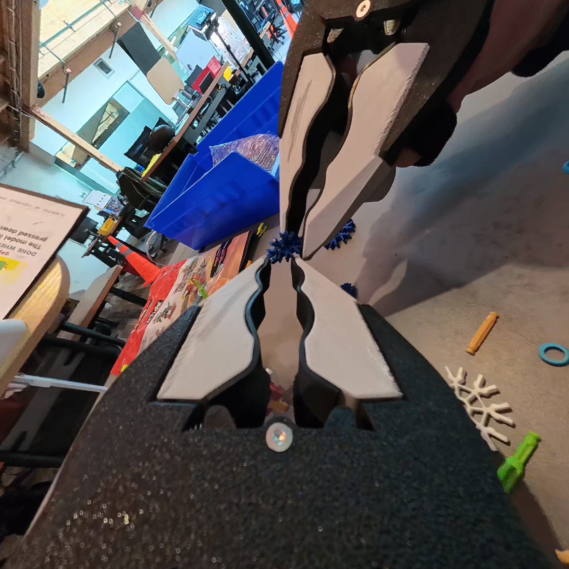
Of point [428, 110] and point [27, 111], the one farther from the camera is point [27, 111].
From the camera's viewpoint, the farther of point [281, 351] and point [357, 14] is point [281, 351].
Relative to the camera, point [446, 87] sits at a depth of 9 centimetres.
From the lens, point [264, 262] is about 12 centimetres away.
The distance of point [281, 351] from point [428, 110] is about 19 centimetres.
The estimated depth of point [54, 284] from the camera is 19 centimetres.
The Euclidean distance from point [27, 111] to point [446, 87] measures 792 centimetres.
